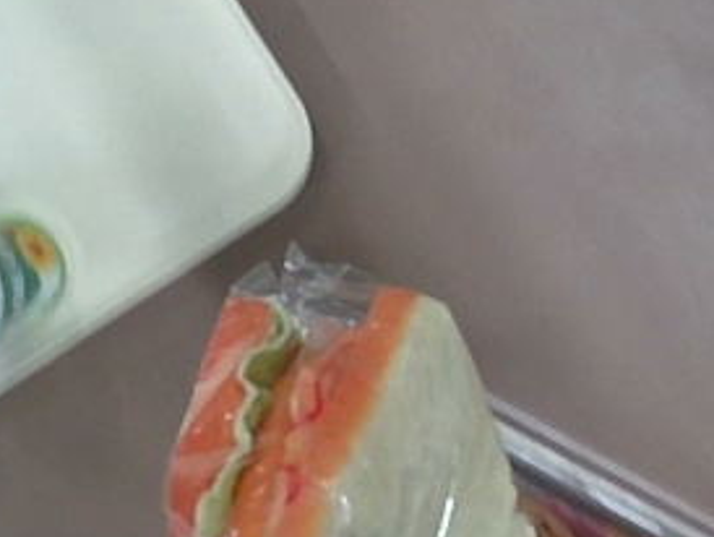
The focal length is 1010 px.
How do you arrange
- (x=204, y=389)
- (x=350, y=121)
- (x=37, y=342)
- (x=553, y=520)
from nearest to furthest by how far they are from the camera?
(x=204, y=389)
(x=553, y=520)
(x=350, y=121)
(x=37, y=342)

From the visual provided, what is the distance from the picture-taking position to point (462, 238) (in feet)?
1.469

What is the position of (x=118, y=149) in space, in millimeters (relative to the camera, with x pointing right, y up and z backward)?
(-109, 54, -461)

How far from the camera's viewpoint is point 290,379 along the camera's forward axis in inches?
7.18

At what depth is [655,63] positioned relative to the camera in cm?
42.4

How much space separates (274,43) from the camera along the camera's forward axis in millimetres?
445

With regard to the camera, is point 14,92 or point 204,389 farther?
point 14,92

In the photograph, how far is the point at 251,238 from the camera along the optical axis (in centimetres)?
46.1

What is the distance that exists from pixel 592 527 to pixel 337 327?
0.277 meters

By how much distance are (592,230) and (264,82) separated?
15.8 centimetres

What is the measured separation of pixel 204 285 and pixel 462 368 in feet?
0.964

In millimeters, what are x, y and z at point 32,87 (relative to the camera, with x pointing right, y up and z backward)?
(-149, 83, -463)

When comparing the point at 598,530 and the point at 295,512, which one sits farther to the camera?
the point at 598,530

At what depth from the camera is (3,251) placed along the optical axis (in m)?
0.434

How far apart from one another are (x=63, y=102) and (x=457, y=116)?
0.590 feet

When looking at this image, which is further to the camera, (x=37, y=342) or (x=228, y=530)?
(x=37, y=342)

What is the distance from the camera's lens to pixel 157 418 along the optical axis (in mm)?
482

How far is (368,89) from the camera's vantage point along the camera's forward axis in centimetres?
44.3

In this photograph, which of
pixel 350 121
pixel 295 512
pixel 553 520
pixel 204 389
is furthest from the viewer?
pixel 350 121

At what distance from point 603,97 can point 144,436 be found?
0.265 m

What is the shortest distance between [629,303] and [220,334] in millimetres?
276

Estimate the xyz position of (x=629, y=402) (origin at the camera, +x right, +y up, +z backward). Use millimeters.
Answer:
(122, -60, -449)

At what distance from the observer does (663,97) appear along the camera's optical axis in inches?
16.77
